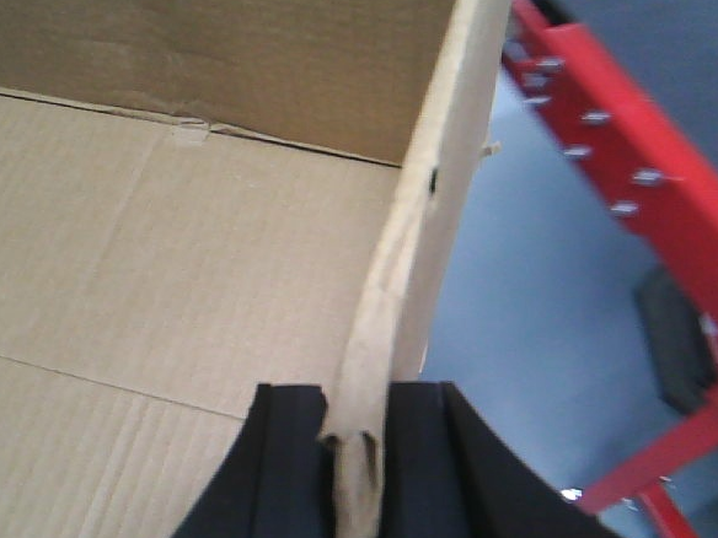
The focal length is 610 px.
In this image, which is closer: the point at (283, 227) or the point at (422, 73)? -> The point at (422, 73)
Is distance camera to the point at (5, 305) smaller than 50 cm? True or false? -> True
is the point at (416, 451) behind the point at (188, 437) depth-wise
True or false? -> False
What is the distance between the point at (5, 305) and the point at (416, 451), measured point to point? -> 29.0 cm
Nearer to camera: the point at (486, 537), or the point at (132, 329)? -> The point at (486, 537)
